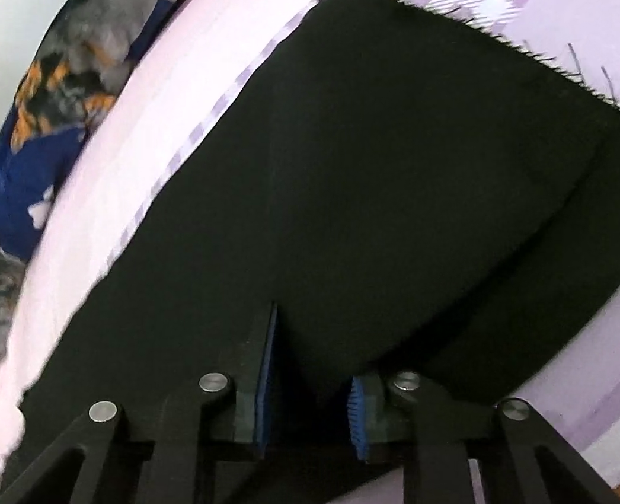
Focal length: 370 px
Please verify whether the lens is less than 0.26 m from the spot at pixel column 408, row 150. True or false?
true
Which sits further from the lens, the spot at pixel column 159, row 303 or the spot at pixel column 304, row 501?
spot at pixel column 159, row 303
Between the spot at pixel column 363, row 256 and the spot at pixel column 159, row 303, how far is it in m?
0.13
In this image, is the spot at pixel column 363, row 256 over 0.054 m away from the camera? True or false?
true
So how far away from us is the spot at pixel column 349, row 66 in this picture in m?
0.15
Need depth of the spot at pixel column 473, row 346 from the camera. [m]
0.10
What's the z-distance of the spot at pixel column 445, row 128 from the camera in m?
0.12
